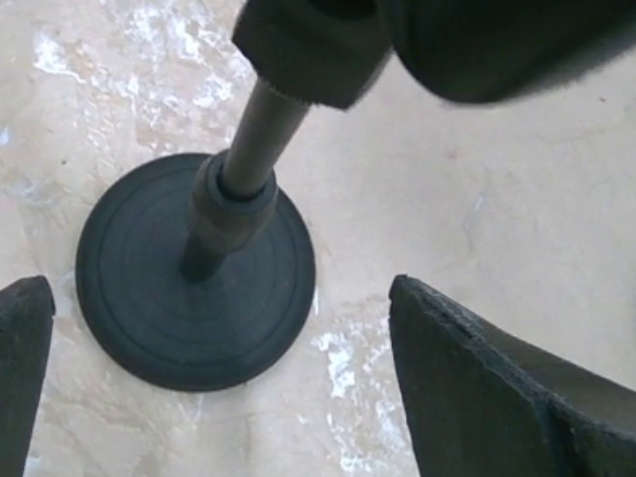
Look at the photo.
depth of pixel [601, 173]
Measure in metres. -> 0.389 metres
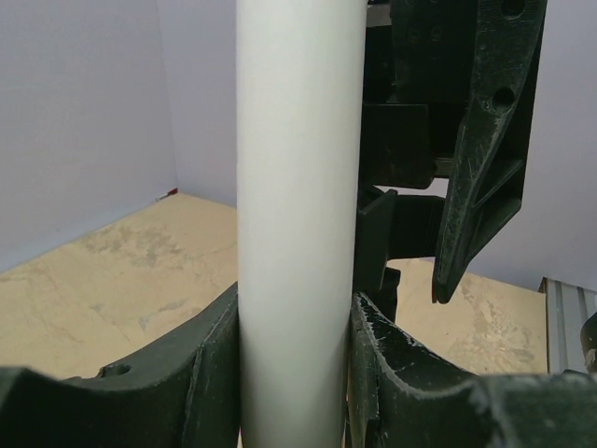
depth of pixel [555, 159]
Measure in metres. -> 0.522 metres
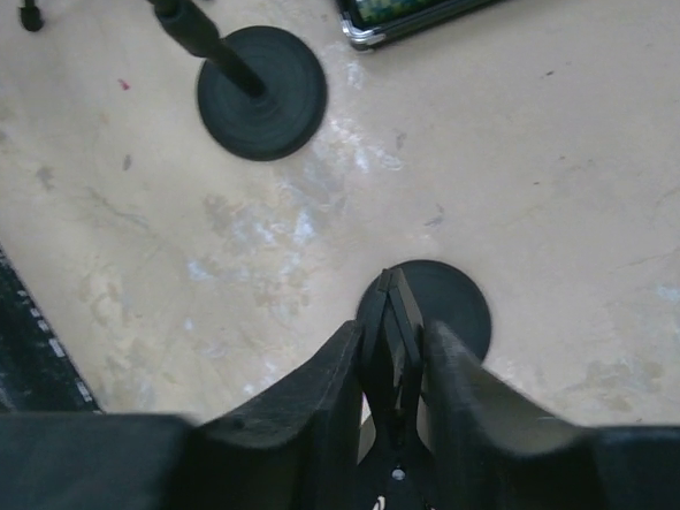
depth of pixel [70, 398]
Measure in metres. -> 0.459 metres
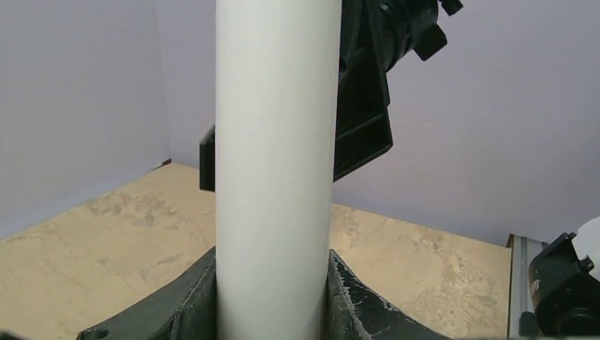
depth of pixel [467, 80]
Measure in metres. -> 0.604 metres
